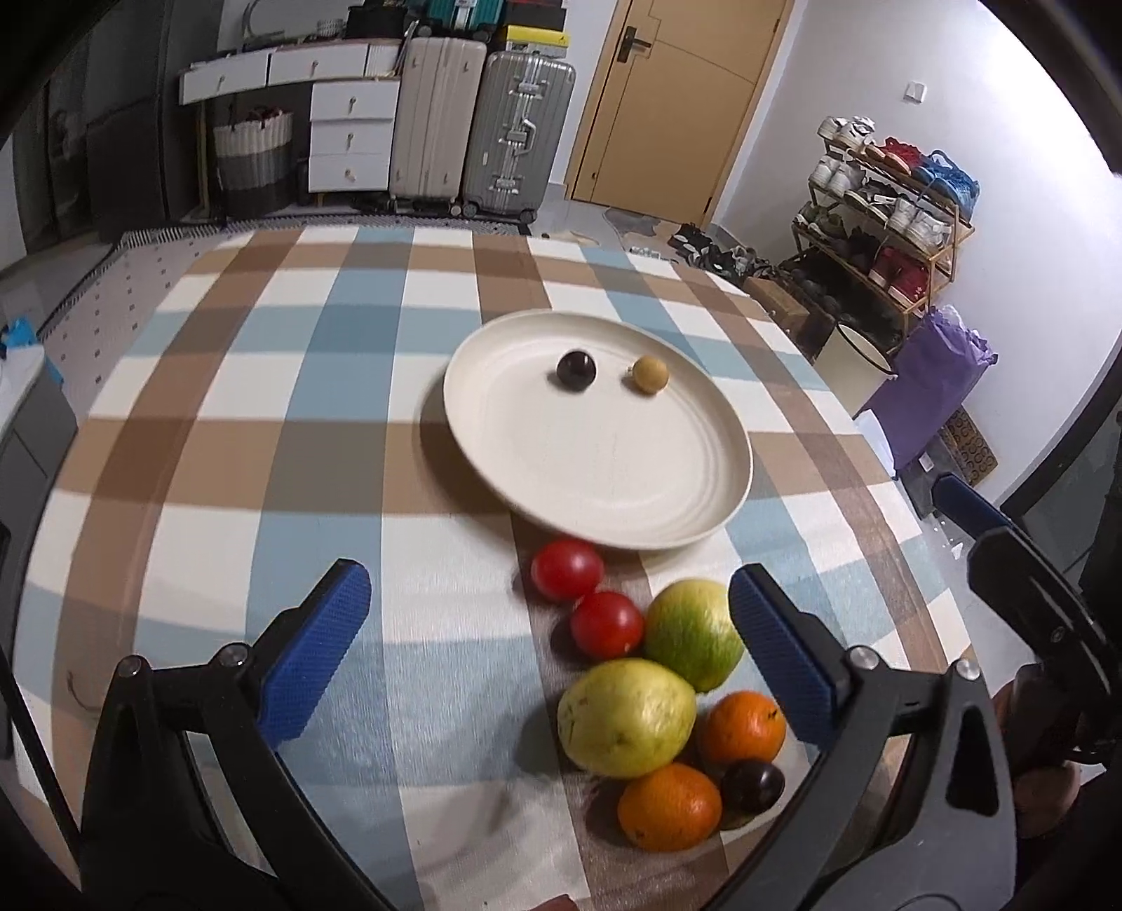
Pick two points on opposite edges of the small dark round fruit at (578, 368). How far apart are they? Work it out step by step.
True size ≈ 3.3 cm
Endpoints: (561, 385), (591, 356)
Size in pixels = √((591 - 561)² + (385 - 356)²) = 42 px
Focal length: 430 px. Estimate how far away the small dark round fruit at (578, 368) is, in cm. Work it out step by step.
Distance = focal length · true size / size in pixels = 430 · 3.3 / 42 = 33.8 cm
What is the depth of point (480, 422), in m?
0.29
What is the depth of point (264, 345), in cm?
29.8
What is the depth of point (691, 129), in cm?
208.1
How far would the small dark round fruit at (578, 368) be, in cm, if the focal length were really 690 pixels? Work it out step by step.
Distance = focal length · true size / size in pixels = 690 · 3.3 / 42 = 54.2 cm
